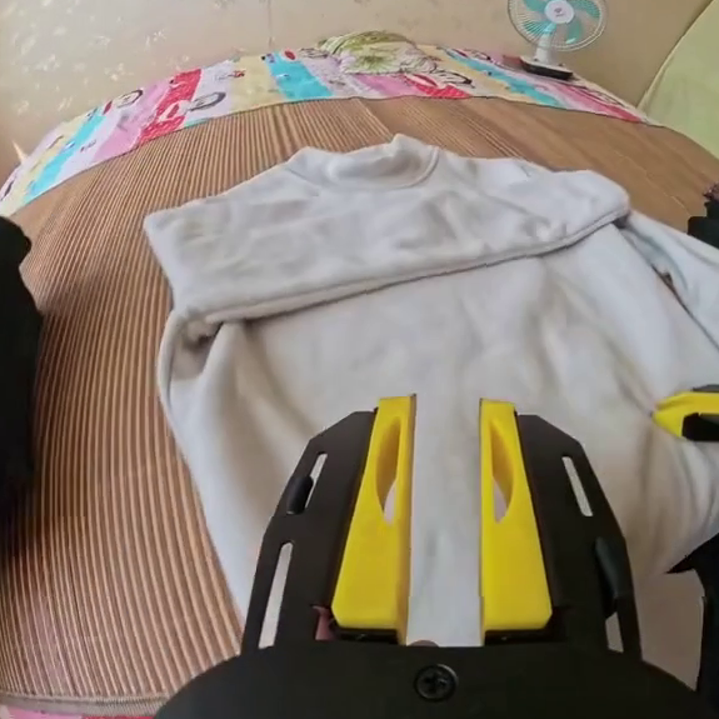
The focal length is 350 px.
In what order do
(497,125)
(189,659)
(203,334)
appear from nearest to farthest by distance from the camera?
(189,659) < (203,334) < (497,125)

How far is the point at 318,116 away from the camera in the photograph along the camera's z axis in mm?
560

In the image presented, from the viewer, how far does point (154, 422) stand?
0.776ft

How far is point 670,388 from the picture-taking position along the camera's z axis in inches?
8.05

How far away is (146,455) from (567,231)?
0.411 m

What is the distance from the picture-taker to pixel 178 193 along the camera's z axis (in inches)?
16.92

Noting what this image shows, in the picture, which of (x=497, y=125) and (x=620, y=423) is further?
(x=497, y=125)

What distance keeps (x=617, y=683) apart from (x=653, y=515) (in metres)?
0.195

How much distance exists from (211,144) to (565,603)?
688 mm

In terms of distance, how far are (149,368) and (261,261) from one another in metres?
0.124

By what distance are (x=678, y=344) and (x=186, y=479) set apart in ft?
1.296

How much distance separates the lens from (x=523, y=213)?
0.334 m

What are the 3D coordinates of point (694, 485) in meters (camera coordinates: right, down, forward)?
(0.226, 0.082, 0.156)

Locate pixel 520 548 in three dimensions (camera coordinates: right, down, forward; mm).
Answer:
(33, 41, 63)

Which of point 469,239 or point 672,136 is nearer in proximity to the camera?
point 469,239

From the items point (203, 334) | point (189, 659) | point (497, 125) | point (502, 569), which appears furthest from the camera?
point (497, 125)

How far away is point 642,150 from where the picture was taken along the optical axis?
0.568 m

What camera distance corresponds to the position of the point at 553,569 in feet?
0.186

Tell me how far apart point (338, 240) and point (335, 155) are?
0.166 meters

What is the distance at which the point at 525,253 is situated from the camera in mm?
296

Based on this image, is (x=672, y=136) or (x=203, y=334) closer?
(x=203, y=334)

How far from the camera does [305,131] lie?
1.696ft

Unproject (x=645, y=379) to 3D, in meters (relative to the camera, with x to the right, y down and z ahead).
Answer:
(0.222, 0.009, 0.216)
